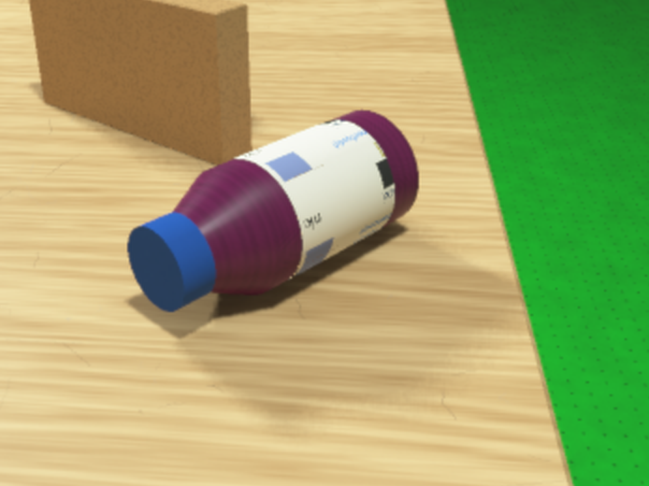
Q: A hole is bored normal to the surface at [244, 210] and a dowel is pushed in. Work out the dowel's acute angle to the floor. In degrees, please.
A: 44
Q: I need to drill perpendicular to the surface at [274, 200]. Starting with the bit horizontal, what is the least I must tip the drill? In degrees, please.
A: 45
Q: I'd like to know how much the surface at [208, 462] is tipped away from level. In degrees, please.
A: 0
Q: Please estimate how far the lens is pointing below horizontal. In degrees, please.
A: 30
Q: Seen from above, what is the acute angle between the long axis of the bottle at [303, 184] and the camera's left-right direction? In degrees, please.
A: 47
